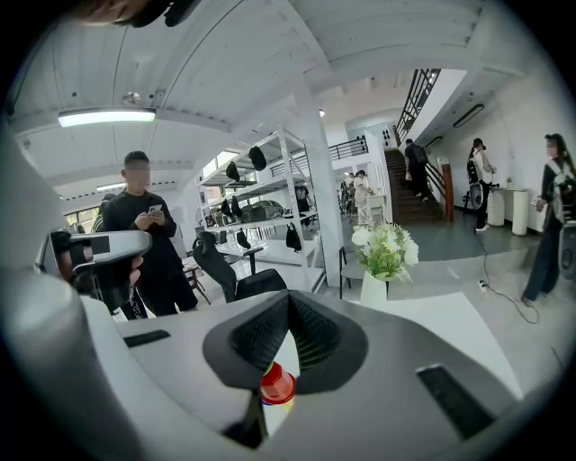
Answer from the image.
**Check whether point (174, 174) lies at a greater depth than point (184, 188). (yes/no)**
no

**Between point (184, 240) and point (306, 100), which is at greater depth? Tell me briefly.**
The more distant is point (184, 240).

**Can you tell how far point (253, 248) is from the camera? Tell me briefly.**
Close to 6.1 ft.

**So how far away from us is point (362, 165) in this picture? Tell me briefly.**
Close to 17.7 ft.

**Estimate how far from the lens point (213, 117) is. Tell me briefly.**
The depth is 5.8 ft.

